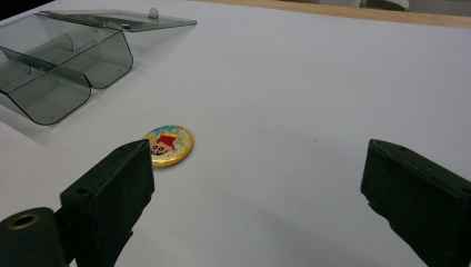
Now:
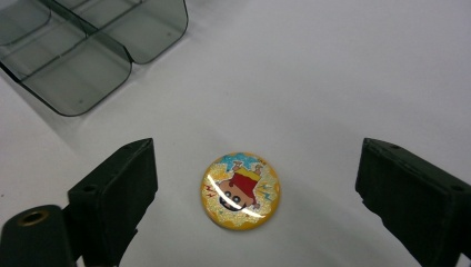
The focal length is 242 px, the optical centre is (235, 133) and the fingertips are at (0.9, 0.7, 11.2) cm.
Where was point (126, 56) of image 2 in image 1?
[86, 82]
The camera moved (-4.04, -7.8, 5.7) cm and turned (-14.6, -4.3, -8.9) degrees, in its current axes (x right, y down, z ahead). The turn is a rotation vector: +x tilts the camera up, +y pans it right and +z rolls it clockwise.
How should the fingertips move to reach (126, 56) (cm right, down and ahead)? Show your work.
Same point in image 1: (86, 82)
Lens distortion: small
With the camera's turn undone = (86, 82) rotated by (14.6, 4.3, 8.9) degrees = (111, -7)
Shift in y = -7 - 56 = -63 px
Pixels from centre = -7 - 133 = -140 px
Depth = (focal length × move down - pixels from centre × move ahead) / shift = (242 × (-7.8) - (-140) × 5.7) / (-63) = (-1887.6 - (-798)) / (-63) = -1089.6 / (-63) = 17.3 cm
Right of the camera = (x - centre x) × depth / focal length = (126 - 235) × 17.3 / 242 = -7.8 cm
Down from the camera = (y - centre y) × depth / focal length = (56 - 133) × 17.3 / 242 = -5.5 cm
From the fingertips = (right, down, depth) - fingertips = (-7.8, -5.5, 17.3) - (0.9, 0.7, 11.2) = (-8.7, -6.2, 6.1) cm
Would closing now pinch that exact spot? no
